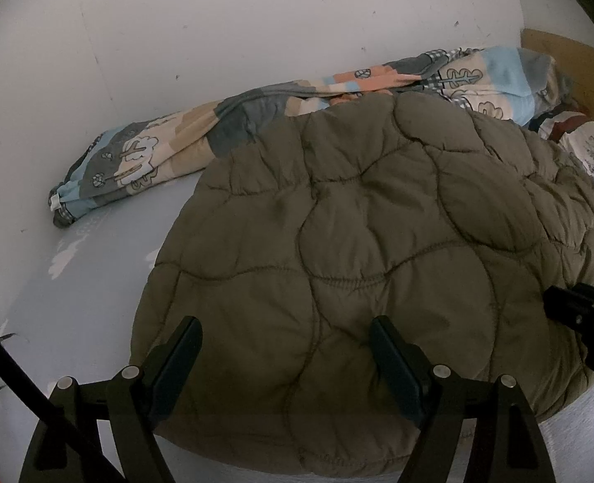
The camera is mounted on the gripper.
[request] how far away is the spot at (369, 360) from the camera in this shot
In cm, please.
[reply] 10.4 cm
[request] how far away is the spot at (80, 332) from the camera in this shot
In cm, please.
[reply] 25.1 cm
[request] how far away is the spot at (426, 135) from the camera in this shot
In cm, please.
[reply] 17.5 cm
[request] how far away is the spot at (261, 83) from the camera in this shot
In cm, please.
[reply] 84.5 cm
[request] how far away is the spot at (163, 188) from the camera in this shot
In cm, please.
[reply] 54.7 cm
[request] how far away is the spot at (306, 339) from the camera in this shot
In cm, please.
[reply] 11.9 cm
